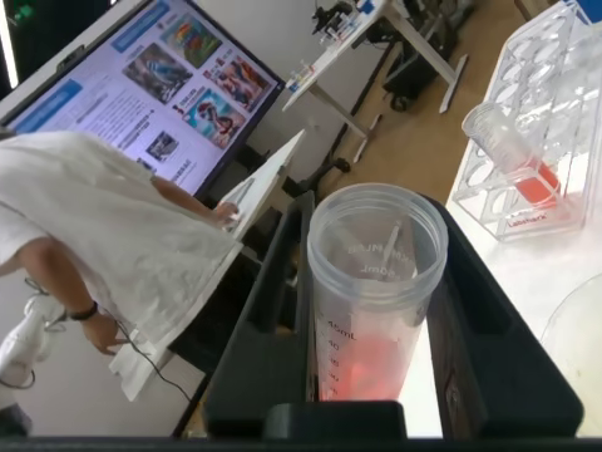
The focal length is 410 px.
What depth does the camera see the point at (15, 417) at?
Around 1.484 m
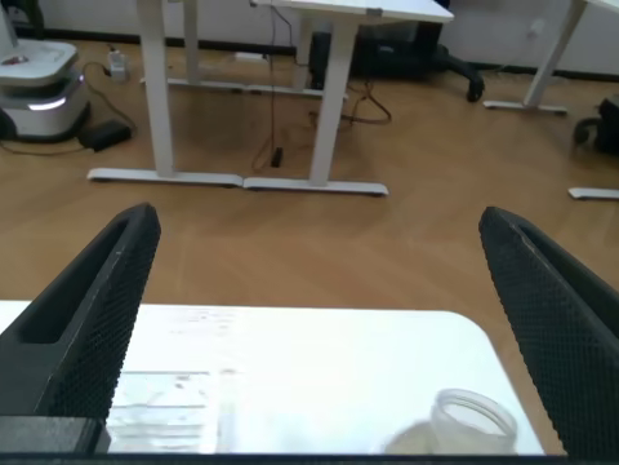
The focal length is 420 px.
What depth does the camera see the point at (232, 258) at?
Around 1.348 m
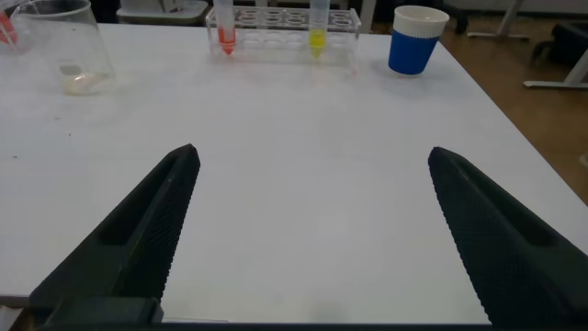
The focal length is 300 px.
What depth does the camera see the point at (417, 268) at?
Around 0.247 m
